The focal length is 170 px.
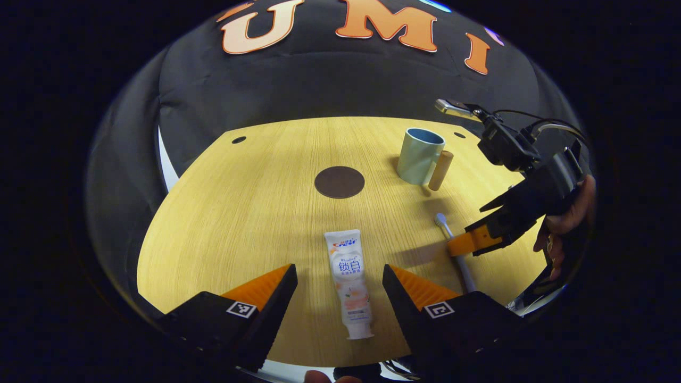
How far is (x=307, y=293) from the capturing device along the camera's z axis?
0.596 feet

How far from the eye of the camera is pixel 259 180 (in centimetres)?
34.8

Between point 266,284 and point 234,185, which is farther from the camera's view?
point 234,185

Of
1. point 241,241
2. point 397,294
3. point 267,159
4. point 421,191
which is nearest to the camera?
point 397,294

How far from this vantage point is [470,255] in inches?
7.62

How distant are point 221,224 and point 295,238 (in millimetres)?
161

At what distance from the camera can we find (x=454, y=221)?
0.250m

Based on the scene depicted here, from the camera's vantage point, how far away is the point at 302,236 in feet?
0.815

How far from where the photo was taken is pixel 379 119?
1.919ft

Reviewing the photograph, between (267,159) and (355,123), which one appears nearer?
(267,159)

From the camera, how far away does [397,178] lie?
334 millimetres

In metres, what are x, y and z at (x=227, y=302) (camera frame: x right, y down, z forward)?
(-0.067, 0.072, 0.063)

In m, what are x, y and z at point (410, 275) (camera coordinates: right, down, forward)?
(0.058, 0.075, 0.118)

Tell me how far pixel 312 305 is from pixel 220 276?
15.3cm

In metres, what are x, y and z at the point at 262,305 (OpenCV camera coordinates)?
(-0.048, 0.076, 0.074)

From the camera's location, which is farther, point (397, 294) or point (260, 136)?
point (260, 136)

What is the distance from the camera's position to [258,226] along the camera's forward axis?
0.263 m

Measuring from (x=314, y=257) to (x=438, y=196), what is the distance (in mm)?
258

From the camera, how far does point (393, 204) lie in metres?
0.285

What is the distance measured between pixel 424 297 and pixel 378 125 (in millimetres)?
589

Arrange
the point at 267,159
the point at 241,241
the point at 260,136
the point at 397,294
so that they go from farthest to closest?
the point at 260,136, the point at 267,159, the point at 241,241, the point at 397,294

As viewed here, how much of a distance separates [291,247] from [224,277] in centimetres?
13.0

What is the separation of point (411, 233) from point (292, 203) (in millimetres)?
210
